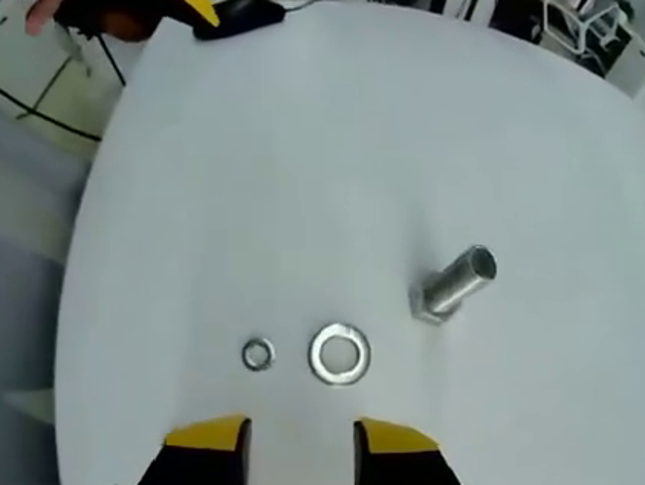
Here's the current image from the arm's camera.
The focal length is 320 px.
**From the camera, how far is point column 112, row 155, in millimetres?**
Approx. 229 millimetres.

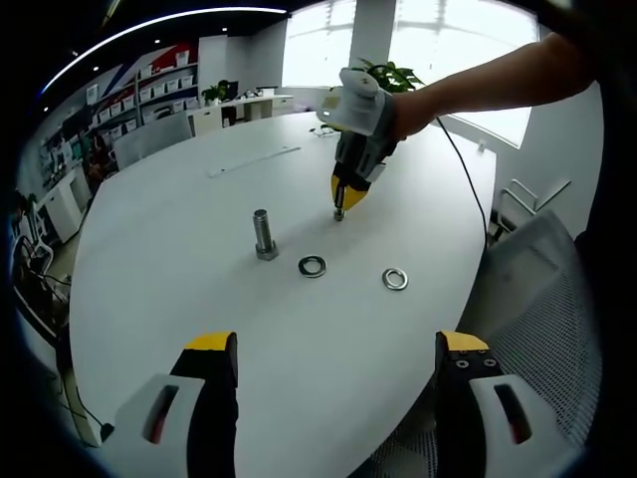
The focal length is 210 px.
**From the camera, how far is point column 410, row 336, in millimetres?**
Approx. 204 millimetres.

